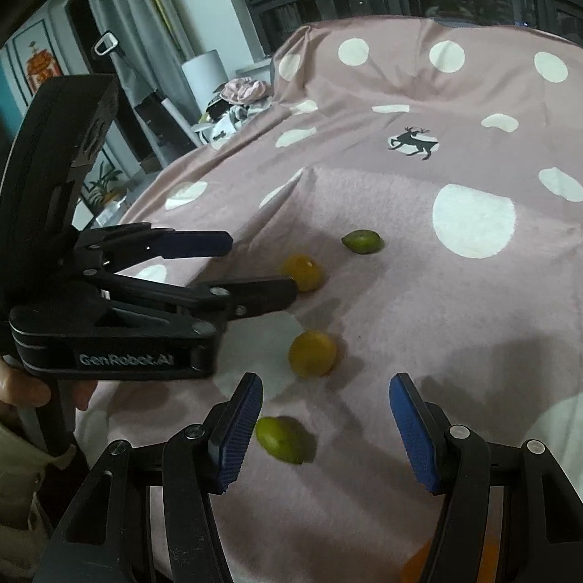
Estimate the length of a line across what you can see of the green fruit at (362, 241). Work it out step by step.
True size ~ 3.2 cm
Edge pixels: (341, 241), (384, 241)
Apparent size = 384 - 341 = 43 px
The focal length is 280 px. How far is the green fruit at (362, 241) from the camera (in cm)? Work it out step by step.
Distance = focal length * true size / apparent size = 280 * 3.2 / 43 = 20.8 cm
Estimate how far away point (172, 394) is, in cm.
16.4
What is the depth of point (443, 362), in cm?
14.8
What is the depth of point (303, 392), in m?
0.158
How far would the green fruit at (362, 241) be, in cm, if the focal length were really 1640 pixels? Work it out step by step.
Distance = focal length * true size / apparent size = 1640 * 3.2 / 43 = 122.0 cm
